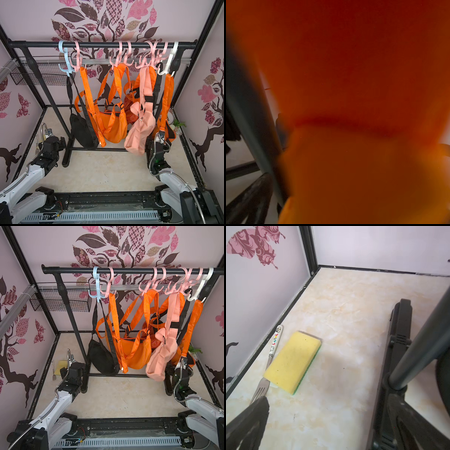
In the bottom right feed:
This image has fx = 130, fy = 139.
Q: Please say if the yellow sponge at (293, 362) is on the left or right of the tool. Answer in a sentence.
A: The answer is left.
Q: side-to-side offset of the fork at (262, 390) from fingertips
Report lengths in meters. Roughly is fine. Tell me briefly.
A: Around 0.13 m left.
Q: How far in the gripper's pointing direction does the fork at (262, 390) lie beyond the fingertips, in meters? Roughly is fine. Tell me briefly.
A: Something like 0.11 m.
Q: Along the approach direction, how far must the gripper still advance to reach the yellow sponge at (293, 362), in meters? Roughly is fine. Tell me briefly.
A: Approx. 0.15 m.
